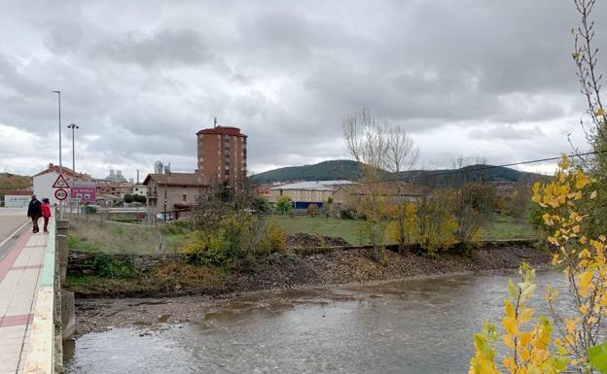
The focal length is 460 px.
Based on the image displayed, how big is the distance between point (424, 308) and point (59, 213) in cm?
1891

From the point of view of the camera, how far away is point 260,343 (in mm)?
12445

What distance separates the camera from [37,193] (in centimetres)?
4634

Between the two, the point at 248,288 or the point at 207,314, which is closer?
the point at 207,314

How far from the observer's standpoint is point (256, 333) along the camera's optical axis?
530 inches

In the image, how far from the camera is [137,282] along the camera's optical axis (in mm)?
19469

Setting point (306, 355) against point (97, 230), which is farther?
point (97, 230)

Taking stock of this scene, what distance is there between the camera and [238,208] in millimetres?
23203

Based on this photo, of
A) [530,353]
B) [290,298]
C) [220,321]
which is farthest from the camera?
[290,298]

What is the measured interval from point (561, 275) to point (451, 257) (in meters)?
5.91

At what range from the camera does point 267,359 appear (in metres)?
11.0

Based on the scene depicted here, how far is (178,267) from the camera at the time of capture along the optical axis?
2086 centimetres

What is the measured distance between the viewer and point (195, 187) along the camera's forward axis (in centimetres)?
7325

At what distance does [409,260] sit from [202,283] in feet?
40.3

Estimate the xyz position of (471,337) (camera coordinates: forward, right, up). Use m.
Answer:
(12.55, 4.58, -4.12)

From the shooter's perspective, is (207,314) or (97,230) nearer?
(207,314)

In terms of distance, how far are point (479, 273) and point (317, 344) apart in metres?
16.6

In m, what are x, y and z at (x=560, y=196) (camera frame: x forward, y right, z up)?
(3.13, 1.75, -0.07)

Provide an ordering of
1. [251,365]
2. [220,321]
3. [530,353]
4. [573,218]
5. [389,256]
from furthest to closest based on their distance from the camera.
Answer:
[389,256]
[220,321]
[251,365]
[573,218]
[530,353]

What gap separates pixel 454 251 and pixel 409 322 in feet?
51.0

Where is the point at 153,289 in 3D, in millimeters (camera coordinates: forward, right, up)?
(19156, -6267, -4259)

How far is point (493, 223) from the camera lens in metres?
38.8

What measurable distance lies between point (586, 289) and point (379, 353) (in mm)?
9317
